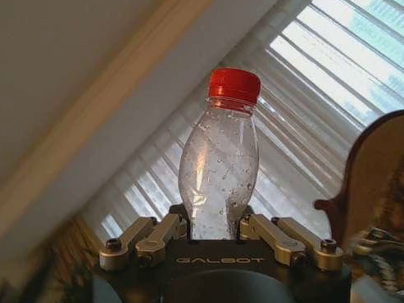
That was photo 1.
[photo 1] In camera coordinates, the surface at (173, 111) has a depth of 2.80 meters.
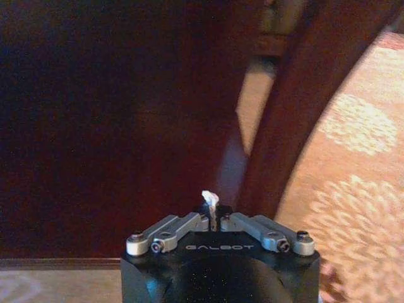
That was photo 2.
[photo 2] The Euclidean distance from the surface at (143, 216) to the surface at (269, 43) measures 0.86 meters.
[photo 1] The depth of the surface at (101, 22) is 1.81 meters.
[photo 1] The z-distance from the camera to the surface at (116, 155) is 2.70 meters.
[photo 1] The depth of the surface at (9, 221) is 2.36 meters.
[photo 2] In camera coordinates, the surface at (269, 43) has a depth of 1.02 meters.
